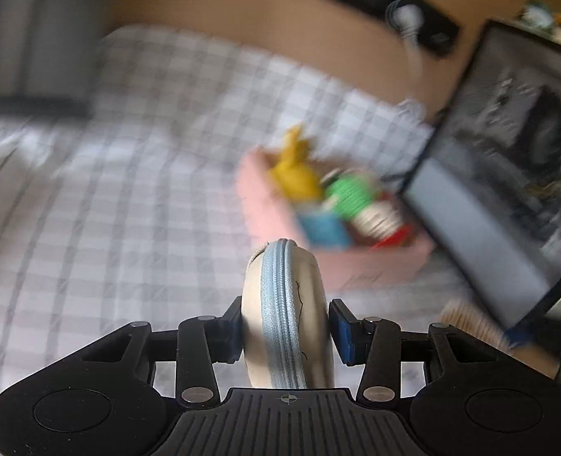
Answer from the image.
which one closer to camera, the tan cardboard wall at column 245, row 12 or the round beige pouch at column 286, row 313? -> round beige pouch
i need the depth for the pink box at column 278, row 214
Report lengths in centimetres. Digits only. -> 31.9
Distance from camera to pixel column 444, row 150 minus distance to the open laptop at column 513, row 172: what is it, in centimetres? Digits only. -> 12.1
How far does the camera sit from pixel column 146, row 14, in centimetres? Digits only. -> 32.6
How far into the scene is pixel column 521, row 300, counting from the camera, in centimetres? Digits only. -> 30.9
Tell me the distance from the viewpoint to pixel column 449, row 36. Report lengths in centimetres. Digits only. -> 41.4
how far away is pixel column 206, row 173 from the camera in this shot
Report lengths in centimetres. Digits only. -> 42.7
